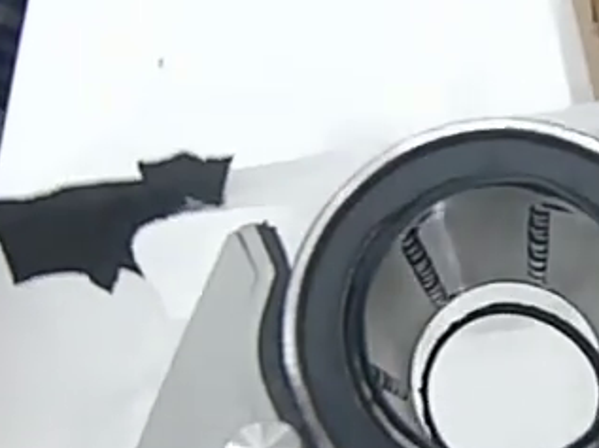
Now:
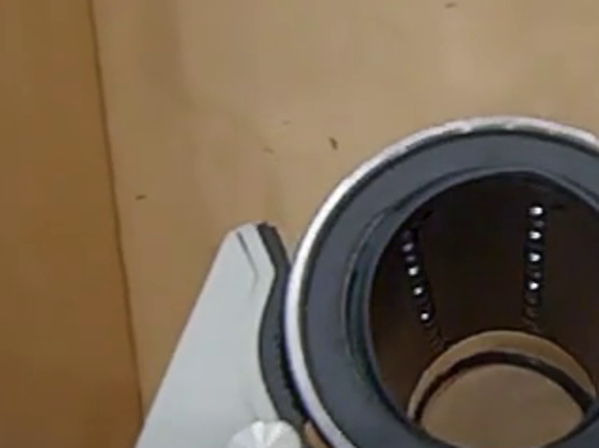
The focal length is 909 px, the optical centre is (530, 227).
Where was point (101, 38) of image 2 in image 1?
out of view
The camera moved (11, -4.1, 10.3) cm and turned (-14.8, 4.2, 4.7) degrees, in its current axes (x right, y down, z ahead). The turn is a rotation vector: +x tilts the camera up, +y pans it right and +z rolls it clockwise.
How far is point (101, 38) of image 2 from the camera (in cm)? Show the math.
In image 1: out of view, so can't triangulate
Depth ~ 21.1 cm
